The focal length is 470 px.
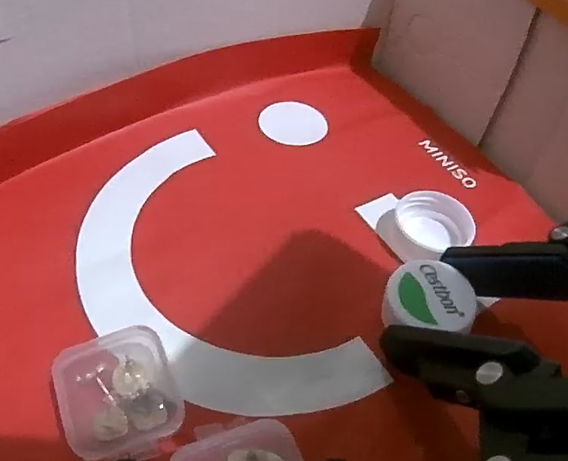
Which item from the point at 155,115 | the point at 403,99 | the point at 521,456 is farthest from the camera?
the point at 403,99

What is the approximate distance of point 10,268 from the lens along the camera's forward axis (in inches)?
5.80

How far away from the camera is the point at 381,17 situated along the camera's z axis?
0.237 metres

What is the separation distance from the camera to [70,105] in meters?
0.173

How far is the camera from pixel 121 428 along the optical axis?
108 mm

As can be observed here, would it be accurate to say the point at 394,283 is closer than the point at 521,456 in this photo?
No

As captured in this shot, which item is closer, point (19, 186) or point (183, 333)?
point (183, 333)

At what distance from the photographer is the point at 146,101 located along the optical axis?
0.197 meters

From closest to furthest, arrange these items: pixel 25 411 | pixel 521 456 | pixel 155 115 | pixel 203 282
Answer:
pixel 521 456
pixel 25 411
pixel 203 282
pixel 155 115

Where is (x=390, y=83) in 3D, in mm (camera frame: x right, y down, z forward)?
(60, -85, 250)

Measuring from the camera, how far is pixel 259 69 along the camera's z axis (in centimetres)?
22.3

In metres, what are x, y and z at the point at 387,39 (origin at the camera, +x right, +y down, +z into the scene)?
(0.059, -0.111, 0.247)

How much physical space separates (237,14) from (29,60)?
90 millimetres

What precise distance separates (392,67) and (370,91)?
2.6 cm

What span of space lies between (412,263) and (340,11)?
147 mm

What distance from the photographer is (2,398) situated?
0.118m

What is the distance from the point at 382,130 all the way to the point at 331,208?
64mm

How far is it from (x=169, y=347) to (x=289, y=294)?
4.3cm

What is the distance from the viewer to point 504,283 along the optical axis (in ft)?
0.466

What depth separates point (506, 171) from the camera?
0.213 m

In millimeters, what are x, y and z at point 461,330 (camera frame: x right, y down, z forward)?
(53, 27, 130)

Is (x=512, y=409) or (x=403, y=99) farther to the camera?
(x=403, y=99)

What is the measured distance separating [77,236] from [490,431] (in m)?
0.147
